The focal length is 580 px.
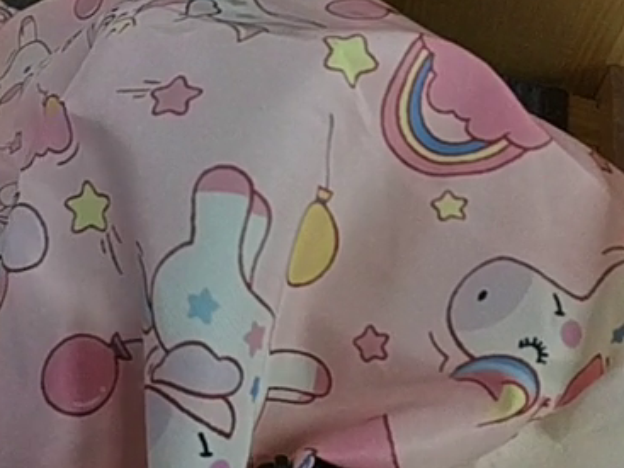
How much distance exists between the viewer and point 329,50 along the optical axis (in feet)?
0.332

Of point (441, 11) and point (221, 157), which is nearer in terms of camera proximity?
point (221, 157)

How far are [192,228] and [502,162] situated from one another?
0.053 meters

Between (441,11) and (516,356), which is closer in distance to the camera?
(516,356)

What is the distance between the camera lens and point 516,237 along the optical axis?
0.302 feet

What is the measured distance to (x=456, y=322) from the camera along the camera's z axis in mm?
91

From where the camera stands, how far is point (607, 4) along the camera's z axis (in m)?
0.199

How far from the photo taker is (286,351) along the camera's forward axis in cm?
9.3

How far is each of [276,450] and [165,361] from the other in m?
0.023

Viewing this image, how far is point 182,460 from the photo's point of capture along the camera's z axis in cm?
7.9

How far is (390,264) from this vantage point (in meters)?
0.096

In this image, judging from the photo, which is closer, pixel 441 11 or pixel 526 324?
pixel 526 324

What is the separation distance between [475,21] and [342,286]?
0.181m

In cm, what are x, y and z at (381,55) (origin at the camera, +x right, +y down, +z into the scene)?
(1.3, -3.2, 10.2)

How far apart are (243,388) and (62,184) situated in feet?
0.199

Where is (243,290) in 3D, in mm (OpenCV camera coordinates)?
(-10, 9, 88)

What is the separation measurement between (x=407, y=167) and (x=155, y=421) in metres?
0.058

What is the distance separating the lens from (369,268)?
0.315 ft

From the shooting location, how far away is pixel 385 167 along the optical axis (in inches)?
3.87

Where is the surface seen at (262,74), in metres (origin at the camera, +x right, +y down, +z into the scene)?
(-0.009, -0.028, 0.100)

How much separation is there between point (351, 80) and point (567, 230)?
0.046 m
